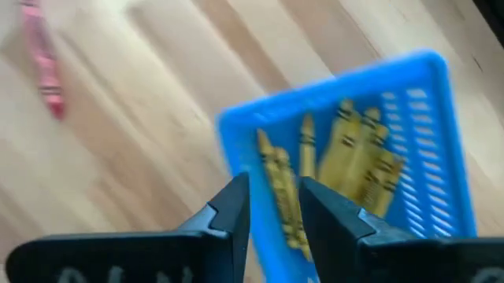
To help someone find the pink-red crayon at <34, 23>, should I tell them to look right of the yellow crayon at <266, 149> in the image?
no
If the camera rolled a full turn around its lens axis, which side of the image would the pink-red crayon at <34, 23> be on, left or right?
left
